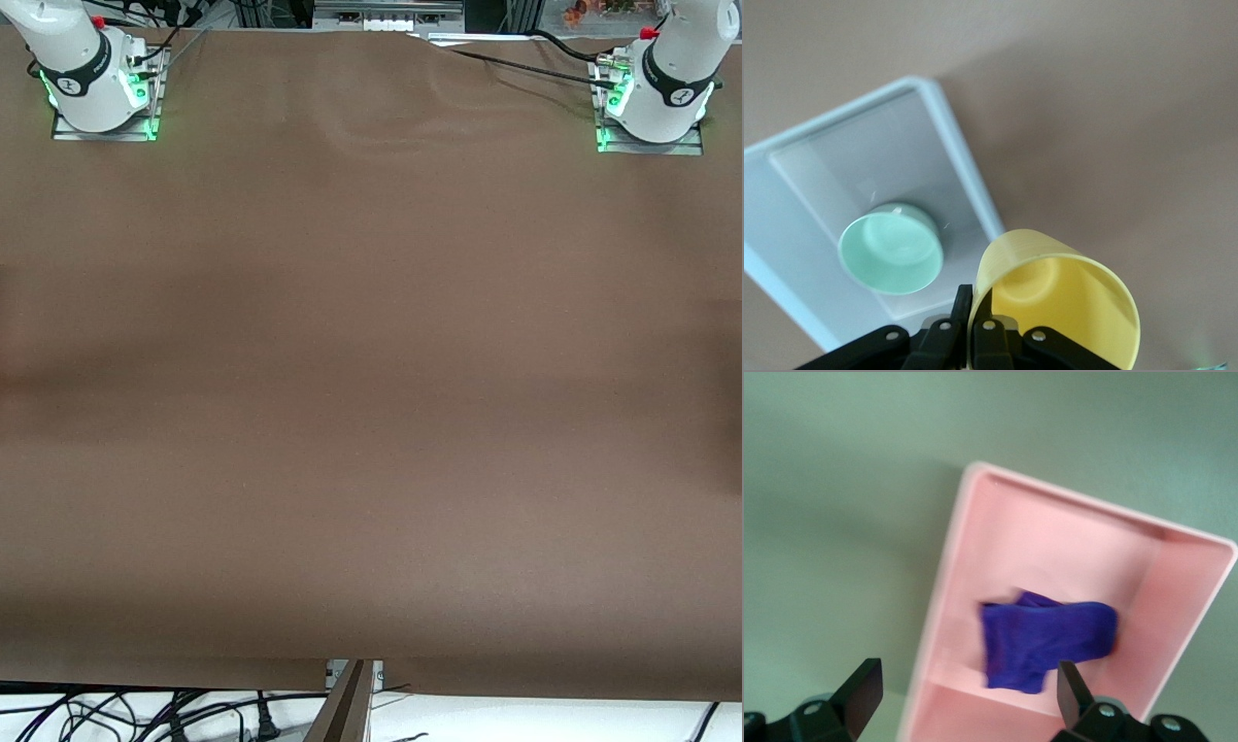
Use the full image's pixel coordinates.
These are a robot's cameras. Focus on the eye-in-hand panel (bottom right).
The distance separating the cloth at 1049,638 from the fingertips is 9.2 inches.
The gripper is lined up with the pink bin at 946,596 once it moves 1.3 inches to the left and 0.3 inches up.
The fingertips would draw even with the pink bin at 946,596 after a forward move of 5.2 inches.
